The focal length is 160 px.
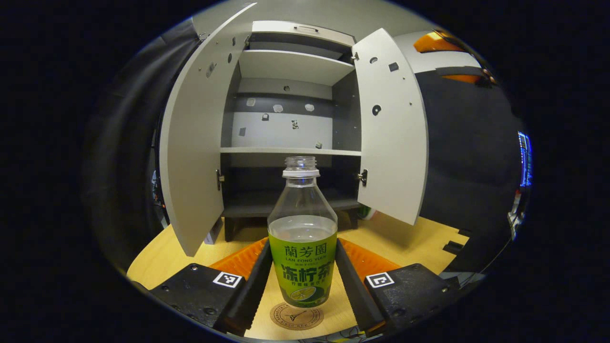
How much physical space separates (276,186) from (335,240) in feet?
1.87

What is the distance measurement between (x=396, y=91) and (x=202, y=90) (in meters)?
0.46

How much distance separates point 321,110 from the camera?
0.70 meters

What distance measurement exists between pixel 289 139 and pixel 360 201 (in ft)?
1.40

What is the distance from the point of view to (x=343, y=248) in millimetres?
115

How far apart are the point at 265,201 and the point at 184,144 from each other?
379 mm

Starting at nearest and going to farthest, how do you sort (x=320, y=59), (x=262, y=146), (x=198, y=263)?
(x=198, y=263)
(x=320, y=59)
(x=262, y=146)

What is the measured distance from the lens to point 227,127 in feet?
1.58

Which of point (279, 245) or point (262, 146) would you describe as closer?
point (279, 245)

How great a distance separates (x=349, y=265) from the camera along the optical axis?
8.9 cm

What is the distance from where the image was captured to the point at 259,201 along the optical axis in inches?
20.10

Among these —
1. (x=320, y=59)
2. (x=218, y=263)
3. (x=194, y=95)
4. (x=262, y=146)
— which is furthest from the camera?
(x=262, y=146)

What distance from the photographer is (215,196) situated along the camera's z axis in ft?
1.09

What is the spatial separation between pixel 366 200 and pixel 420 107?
34.6 centimetres

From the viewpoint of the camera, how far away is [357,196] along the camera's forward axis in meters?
0.50

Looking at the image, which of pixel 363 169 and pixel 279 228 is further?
pixel 363 169

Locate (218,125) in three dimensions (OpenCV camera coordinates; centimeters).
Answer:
(-22.0, -14.1, 32.4)

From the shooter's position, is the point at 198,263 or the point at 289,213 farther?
the point at 198,263

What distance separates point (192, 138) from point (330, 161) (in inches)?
22.62

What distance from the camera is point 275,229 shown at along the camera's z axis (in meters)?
0.11

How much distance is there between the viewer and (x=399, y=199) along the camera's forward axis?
33.0 cm

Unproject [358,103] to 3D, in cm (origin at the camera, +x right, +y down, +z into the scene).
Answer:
(20.1, -29.9, 48.9)

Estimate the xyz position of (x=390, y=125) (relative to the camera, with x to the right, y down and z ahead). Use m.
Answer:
(0.235, -0.151, 0.352)
